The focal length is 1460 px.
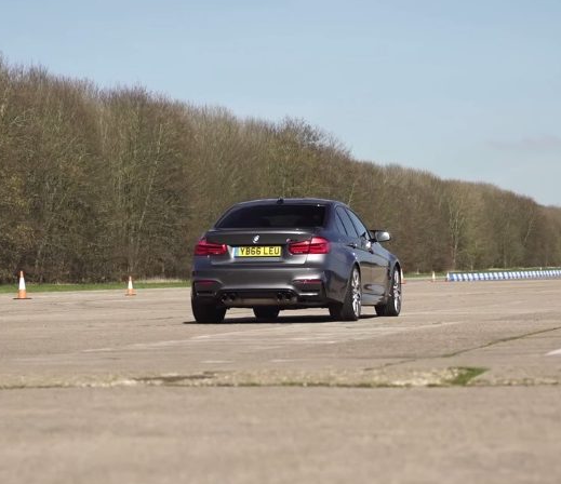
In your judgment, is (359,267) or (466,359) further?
(359,267)

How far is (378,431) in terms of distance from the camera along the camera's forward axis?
21.6 feet

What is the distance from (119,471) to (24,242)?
5701 cm

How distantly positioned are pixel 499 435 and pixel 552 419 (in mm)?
643

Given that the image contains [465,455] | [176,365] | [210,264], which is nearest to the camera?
[465,455]

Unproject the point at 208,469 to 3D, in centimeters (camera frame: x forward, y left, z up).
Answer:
(552, 27, -86)

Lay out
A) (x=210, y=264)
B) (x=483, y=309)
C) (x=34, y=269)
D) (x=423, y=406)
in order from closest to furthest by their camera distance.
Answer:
1. (x=423, y=406)
2. (x=210, y=264)
3. (x=483, y=309)
4. (x=34, y=269)

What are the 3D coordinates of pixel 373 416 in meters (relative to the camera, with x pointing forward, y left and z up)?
(7.20, -0.46, -0.86)

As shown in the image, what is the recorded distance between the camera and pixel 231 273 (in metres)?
18.0

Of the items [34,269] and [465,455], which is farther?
[34,269]

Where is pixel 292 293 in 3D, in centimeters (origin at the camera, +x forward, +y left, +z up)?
(1784, -15, -63)

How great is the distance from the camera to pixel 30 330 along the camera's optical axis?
17.6 meters

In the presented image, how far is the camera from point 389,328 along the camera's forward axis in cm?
1646

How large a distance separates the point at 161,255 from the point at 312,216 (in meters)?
55.9

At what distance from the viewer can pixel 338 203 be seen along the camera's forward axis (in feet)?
64.8

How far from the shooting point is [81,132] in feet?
233

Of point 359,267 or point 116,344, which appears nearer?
point 116,344

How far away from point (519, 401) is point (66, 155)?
61977 mm

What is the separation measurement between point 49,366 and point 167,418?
12.6 feet

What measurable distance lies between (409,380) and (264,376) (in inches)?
38.3

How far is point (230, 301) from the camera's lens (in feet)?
59.6

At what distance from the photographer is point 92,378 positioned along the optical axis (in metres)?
9.35

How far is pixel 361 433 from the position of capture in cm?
653
